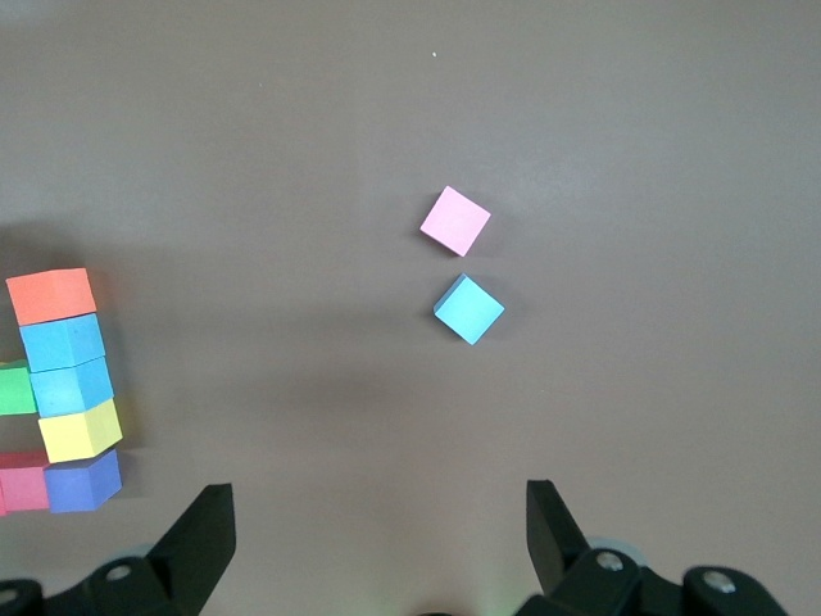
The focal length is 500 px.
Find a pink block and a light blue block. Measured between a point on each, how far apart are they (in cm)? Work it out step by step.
Pink block: pixel (454, 221), depth ≈ 58.3 cm
Light blue block: pixel (67, 390), depth ≈ 61.8 cm
Gap across the image ≈ 52.5 cm
Depth gap = 61.8 − 58.3 = 3.5 cm
Straight-line distance = √(gap across the image² + depth gap²) = √(52.5² + 3.5²) = 52.6 cm
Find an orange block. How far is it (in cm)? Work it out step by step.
Location: (55, 294)
Edge pixels: (46, 271), (56, 320)
Apparent size = √((56 − 46)² + (320 − 271)²) = 50 px
Actual size ≈ 6.1 cm
Depth = focal length × actual size / apparent size = 500 × 6.1 / 50 = 61.0 cm
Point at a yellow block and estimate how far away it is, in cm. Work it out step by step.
Location: (81, 435)
Edge pixels: (76, 414), (88, 457)
Apparent size = √((88 − 76)² + (457 − 414)²) = 45 px
Actual size ≈ 5.8 cm
Depth = focal length × actual size / apparent size = 500 × 5.8 / 45 = 64.4 cm
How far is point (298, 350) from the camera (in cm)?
66.8
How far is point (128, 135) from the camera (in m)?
0.632
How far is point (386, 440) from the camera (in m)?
0.683
